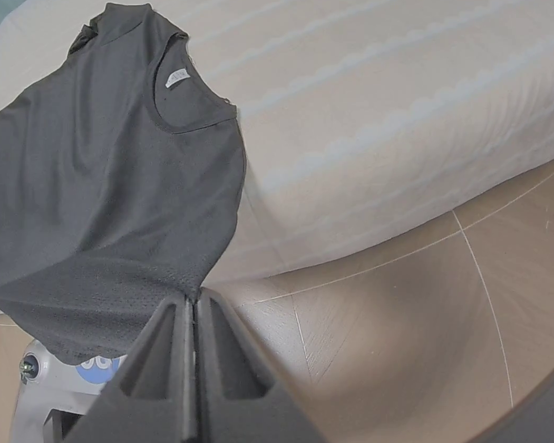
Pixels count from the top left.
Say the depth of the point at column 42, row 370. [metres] About 0.341 m from the camera.
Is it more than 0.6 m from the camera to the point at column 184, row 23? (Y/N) N
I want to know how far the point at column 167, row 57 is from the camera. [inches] The point at column 167, row 57 sits about 11.4 in away.
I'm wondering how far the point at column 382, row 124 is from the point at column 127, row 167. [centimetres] The distance is about 24.5 cm.
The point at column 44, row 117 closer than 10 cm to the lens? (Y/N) N
